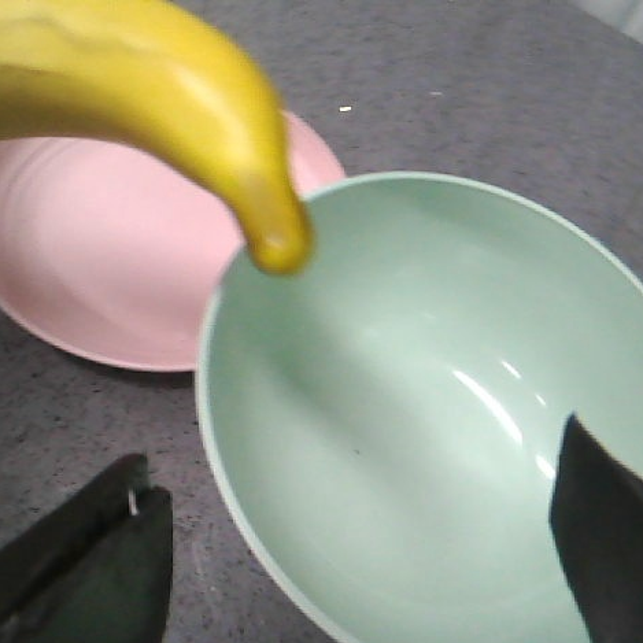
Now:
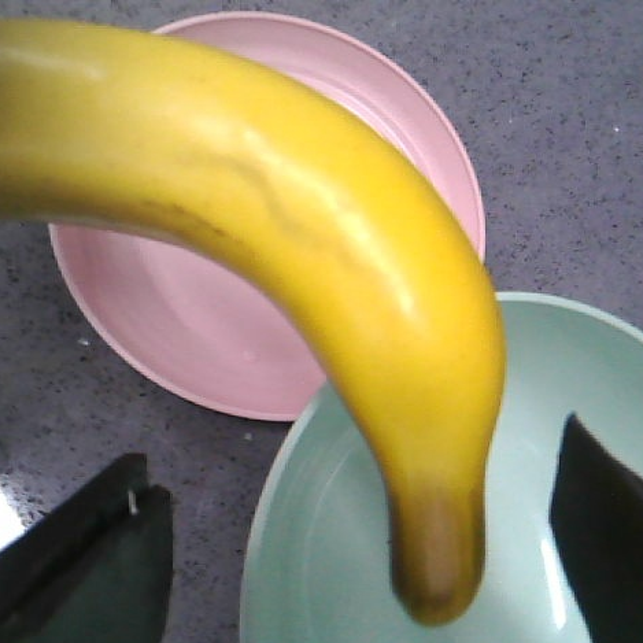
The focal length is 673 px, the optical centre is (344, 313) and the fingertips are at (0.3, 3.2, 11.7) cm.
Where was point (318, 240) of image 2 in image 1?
[106, 48]
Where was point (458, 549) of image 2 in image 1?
[279, 204]
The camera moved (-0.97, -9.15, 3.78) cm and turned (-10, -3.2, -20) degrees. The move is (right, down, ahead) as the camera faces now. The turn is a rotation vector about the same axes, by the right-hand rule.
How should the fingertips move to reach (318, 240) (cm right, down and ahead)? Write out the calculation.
Match in image 1: (106, 48)
Lens distortion: small
Corrected for the turn = (106, 48) rotated by (10, 3.2, 20) degrees = (260, -159)
Disparity in y = -159 − 240 = -399 px
Pixels from centre = -159 − 313 = -472 px
Depth = (focal length × move down − pixels from centre × move ahead) / disparity = (673 × (-9.15) − (-472) × 3.78) / (-399) = (-6157.95 − (-1784.16)) / (-399) = -4373.79 / (-399) = 11.0 cm
Right of the camera = (x − centre x) × depth / focal length = (318 − 344) × 11.0 / 673 = -0.4 cm
Down from the camera = (y − centre y) × depth / focal length = (240 − 313) × 11.0 / 673 = -1.2 cm
Offset = (right, down, depth) − fingertips = (-0.4, -1.2, 11.0) − (0.3, 3.2, 11.7) = (-0.7, -4.4, -0.7) cm
Is that point where the fingertips would close? no
